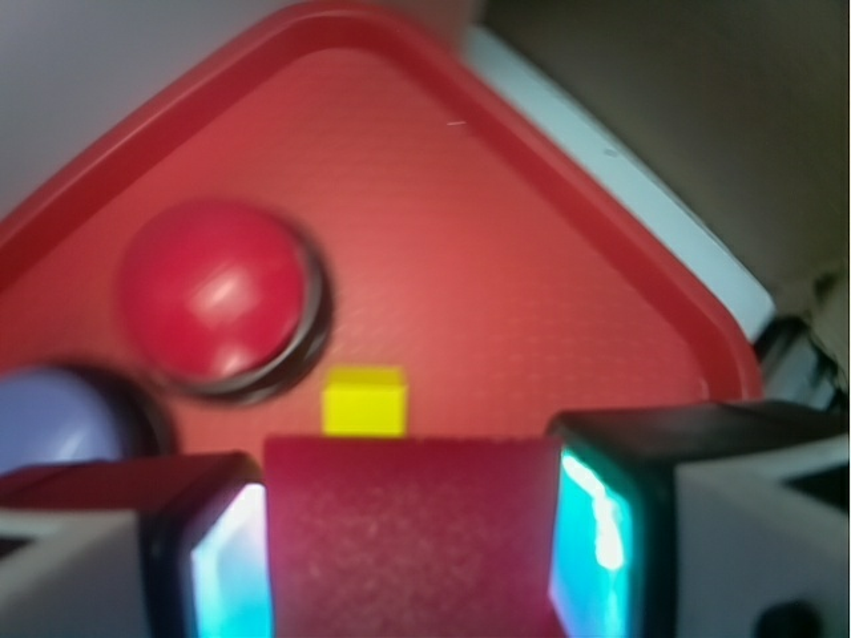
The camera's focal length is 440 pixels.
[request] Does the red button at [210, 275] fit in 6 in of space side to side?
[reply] Yes
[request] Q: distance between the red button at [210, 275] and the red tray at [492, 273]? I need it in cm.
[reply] Straight line: 12.1 cm.
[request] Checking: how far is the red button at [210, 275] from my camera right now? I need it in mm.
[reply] About 156 mm from the camera.
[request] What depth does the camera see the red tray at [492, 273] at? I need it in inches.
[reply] About 8.1 in.
